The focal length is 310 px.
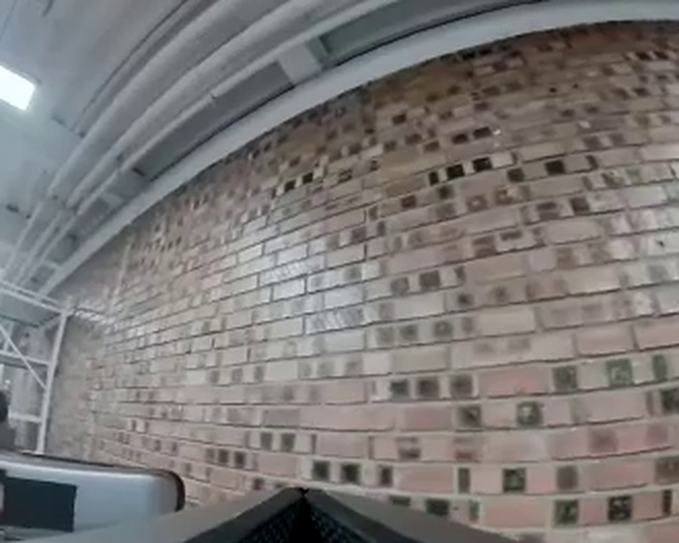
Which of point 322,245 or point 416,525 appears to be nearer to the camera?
point 416,525

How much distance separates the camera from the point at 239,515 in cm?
6.9

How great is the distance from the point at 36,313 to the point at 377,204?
3104 mm

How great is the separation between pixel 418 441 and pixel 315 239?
0.626m

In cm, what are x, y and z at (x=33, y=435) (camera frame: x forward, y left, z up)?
(159.2, 250.8, -120.7)

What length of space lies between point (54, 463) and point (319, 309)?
2.449 ft

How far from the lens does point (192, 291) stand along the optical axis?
115.4 cm

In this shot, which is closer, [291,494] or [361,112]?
[291,494]

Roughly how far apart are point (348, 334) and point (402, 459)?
0.318 metres

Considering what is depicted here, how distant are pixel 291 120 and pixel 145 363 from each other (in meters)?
1.239

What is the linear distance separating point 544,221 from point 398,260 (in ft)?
1.146

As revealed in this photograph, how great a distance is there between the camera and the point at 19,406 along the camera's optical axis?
190.4 cm

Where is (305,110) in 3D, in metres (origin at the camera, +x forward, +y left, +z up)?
(1.341, 0.137, 0.715)

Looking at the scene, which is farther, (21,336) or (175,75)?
(21,336)

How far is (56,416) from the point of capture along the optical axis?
1504 mm

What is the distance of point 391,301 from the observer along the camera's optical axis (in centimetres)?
73.5

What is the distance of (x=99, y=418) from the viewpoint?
3.833 feet

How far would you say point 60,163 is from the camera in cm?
186.4

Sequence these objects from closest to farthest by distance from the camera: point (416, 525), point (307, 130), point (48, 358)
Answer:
1. point (416, 525)
2. point (307, 130)
3. point (48, 358)

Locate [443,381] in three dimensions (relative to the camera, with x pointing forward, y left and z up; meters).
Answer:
(0.594, -0.217, -0.217)

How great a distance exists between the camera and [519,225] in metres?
0.675

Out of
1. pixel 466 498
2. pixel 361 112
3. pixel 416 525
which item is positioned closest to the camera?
pixel 416 525

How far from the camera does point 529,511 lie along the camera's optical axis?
1.334ft
